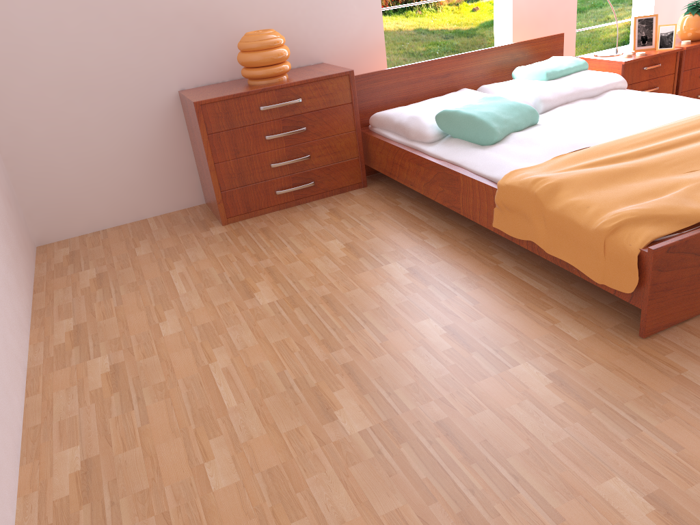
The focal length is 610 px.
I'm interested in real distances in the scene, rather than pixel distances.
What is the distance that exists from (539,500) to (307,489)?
1.74ft

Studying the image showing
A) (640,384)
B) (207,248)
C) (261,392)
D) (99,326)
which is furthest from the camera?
(207,248)

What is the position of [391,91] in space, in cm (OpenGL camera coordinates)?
(23, 94, -333)

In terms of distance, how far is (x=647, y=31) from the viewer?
3.52 metres

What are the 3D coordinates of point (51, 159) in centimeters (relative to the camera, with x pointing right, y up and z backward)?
(-147, 51, -299)

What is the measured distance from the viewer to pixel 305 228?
2884mm

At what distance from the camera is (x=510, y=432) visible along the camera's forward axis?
60.2 inches

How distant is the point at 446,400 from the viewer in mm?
1666

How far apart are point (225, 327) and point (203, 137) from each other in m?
1.10

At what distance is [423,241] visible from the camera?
2.59 m

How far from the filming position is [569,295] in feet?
6.78

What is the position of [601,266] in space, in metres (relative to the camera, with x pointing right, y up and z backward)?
(0.76, -0.01, -1.84)

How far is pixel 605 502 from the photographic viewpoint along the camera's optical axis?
51.5 inches

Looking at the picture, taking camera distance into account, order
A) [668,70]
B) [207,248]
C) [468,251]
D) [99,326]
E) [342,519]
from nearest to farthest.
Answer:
[342,519] → [99,326] → [468,251] → [207,248] → [668,70]

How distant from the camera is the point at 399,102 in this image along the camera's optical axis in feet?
11.1

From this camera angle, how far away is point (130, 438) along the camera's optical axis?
66.4 inches

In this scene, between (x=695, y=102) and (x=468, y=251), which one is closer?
(x=468, y=251)

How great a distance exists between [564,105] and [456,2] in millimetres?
3111

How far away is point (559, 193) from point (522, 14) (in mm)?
2213

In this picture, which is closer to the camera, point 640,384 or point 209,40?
point 640,384

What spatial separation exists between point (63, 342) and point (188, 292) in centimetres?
49

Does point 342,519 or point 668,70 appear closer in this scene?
point 342,519

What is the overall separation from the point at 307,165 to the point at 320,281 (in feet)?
3.10
